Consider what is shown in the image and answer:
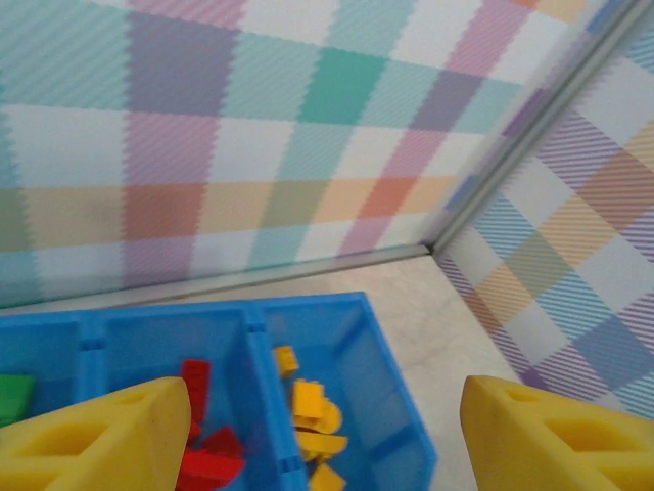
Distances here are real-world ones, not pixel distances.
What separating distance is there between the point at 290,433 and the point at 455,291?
493 mm

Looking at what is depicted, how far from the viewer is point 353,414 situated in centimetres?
51.6

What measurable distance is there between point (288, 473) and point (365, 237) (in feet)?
1.477

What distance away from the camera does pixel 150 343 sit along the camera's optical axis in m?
0.416

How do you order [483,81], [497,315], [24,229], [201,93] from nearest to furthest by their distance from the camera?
[201,93] → [24,229] → [483,81] → [497,315]

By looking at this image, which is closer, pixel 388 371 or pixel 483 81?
pixel 388 371

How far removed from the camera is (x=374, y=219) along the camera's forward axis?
693mm

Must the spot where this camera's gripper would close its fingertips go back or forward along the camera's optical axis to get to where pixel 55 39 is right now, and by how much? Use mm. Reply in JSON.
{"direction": "forward", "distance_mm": 201}

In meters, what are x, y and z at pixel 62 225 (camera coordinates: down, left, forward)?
(-0.023, 0.273, 0.420)

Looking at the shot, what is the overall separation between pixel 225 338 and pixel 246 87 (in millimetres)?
273

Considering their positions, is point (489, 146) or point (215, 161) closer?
point (215, 161)

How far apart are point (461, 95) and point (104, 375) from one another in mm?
533

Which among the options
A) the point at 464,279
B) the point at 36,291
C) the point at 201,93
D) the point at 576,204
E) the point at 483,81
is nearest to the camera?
the point at 201,93

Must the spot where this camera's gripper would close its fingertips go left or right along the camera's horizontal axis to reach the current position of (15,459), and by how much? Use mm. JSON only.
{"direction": "left", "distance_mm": 46}

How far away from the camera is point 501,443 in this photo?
0.074 metres

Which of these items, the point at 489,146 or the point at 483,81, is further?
the point at 489,146

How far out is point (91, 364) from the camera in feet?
1.120

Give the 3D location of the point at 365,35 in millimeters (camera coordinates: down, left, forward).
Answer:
(-215, -45, 405)

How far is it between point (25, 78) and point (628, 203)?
28.69 inches

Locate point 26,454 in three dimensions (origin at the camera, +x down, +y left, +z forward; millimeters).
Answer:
(32, 46, 62)

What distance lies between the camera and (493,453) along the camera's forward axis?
0.255ft

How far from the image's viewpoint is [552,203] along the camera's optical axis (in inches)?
26.13

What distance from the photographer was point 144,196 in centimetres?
44.0

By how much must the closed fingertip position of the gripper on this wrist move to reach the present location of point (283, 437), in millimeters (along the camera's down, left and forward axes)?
(136, 35, 267)

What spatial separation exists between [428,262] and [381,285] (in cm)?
14.5

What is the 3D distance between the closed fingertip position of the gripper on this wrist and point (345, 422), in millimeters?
453

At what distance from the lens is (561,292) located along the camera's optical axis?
66.8 centimetres
